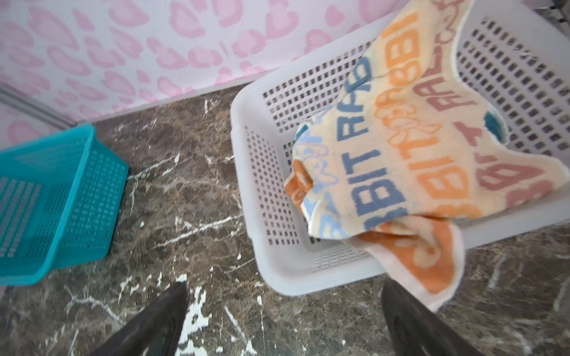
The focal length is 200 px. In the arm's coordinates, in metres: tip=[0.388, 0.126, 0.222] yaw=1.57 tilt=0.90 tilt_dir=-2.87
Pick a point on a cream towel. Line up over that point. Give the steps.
Cream towel: at (401, 147)
Where the gripper would land: (317, 278)
Error right in the picture: about 0.098 m
Error up in the picture: about 0.124 m
Picture right, in the arm's axes = (cos(yaw), sin(yaw)) = (cos(1.57), sin(1.57)) = (0.001, 1.000)
Picture up, in the arm's axes = (-sin(yaw), cos(yaw)) = (-1.000, 0.001)
Move = error right * picture right + error up * picture up = 0.098 * (0.001, 1.000) + 0.124 * (-1.000, 0.001) = (-0.124, 0.098) m
Goal = tip + move = (0.388, 0.126) + (-0.124, 0.098) = (0.264, 0.224) m
Distance to move = sqrt((-0.124)^2 + 0.098^2) = 0.158 m
Lined up before moving (within 0.02 m)? 0.158 >= 0.02, so no
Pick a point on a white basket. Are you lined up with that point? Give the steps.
White basket: at (243, 184)
Where the gripper would land: (317, 278)
Error right in the picture: about -0.083 m
Error up in the picture: about 0.097 m
Picture right, in the arm's axes = (cos(yaw), sin(yaw)) = (cos(1.57), sin(1.57)) = (0.001, 1.000)
Picture up, in the arm's axes = (-sin(yaw), cos(yaw)) = (-1.000, 0.001)
Move = error right * picture right + error up * picture up = -0.083 * (0.001, 1.000) + 0.097 * (-1.000, 0.001) = (-0.097, -0.083) m
Goal = tip + move = (0.388, 0.126) + (-0.097, -0.083) = (0.291, 0.043) m
Distance to move = sqrt((-0.097)^2 + (-0.083)^2) = 0.128 m
Lined up (within 0.02 m)? 0.128 >= 0.02, so no
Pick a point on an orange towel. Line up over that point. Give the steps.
Orange towel: at (425, 256)
Where the gripper would land: (317, 278)
Error right in the picture: about 0.090 m
Error up in the picture: about 0.018 m
Picture right, in the arm's axes = (cos(yaw), sin(yaw)) = (cos(1.57), sin(1.57)) = (0.001, 1.000)
Picture up, in the arm's axes = (-sin(yaw), cos(yaw)) = (-1.000, 0.001)
Move = error right * picture right + error up * picture up = 0.090 * (0.001, 1.000) + 0.018 * (-1.000, 0.001) = (-0.018, 0.090) m
Goal = tip + move = (0.388, 0.126) + (-0.018, 0.090) = (0.370, 0.216) m
Distance to move = sqrt((-0.018)^2 + 0.090^2) = 0.092 m
Lined up before moving (within 0.02 m)? 0.092 >= 0.02, so no
